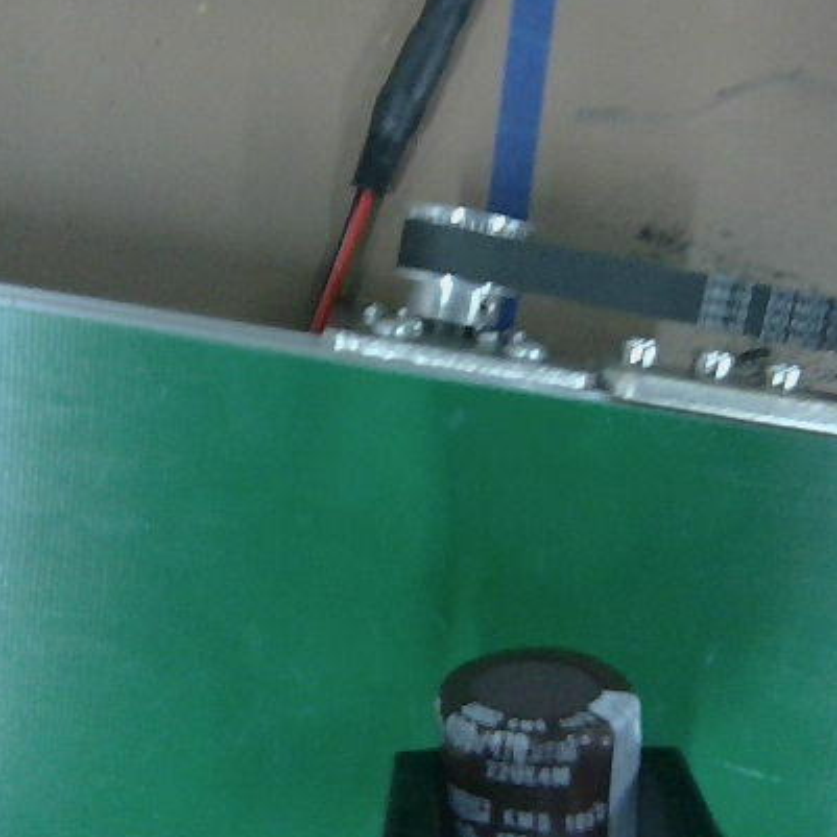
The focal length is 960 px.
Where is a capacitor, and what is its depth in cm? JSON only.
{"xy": [539, 723], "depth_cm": 13.3}
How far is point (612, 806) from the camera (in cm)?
13.7
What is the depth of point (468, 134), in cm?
22.4
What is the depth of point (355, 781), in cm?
18.3
